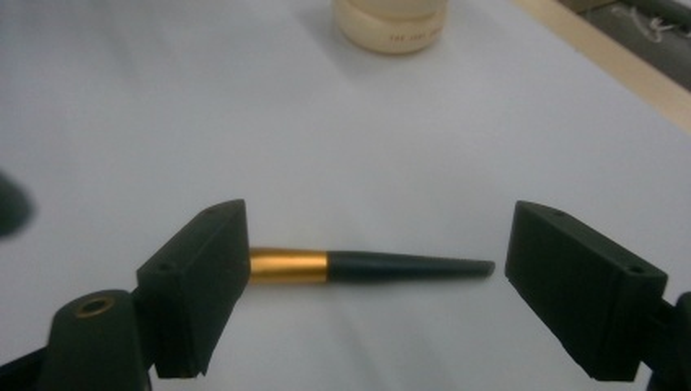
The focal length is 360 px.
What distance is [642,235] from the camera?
23.3 cm

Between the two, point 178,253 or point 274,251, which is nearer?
point 178,253

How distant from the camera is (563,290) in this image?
0.260ft

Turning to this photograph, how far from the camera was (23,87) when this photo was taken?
25.5 centimetres

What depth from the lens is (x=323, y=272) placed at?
0.626 ft

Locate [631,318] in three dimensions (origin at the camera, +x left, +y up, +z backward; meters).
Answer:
(-0.055, -0.024, -0.067)

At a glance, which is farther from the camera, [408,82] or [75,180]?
[408,82]

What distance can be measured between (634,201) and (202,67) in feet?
1.103

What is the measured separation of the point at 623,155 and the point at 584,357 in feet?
0.862

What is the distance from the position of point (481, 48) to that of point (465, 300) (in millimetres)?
239

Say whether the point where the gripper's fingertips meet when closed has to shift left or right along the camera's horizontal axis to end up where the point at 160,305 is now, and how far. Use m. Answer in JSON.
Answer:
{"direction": "left", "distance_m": 0.042}

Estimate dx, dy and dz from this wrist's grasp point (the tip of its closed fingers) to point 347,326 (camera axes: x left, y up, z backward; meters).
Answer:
(0.007, -0.064, -0.076)

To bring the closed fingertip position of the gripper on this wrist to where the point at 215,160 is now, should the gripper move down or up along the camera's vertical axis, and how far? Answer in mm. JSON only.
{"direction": "up", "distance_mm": 30}

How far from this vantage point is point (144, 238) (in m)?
0.204

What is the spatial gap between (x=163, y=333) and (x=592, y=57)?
446 millimetres

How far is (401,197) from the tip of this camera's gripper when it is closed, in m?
0.124

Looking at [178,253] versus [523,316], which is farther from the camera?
[523,316]

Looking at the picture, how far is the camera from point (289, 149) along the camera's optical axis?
0.810 ft

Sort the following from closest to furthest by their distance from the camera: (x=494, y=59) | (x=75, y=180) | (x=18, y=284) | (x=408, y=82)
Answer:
(x=18, y=284)
(x=75, y=180)
(x=408, y=82)
(x=494, y=59)

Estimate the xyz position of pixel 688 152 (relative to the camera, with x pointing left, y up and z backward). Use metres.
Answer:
(-0.269, 0.034, -0.276)

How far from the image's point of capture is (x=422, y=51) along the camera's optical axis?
0.316m

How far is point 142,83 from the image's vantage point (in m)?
0.267

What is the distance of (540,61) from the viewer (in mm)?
322

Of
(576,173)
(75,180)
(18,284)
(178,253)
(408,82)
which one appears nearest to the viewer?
(178,253)

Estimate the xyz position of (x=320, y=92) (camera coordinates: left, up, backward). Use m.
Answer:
(0.019, 0.081, -0.279)

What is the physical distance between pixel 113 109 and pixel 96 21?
0.353 feet
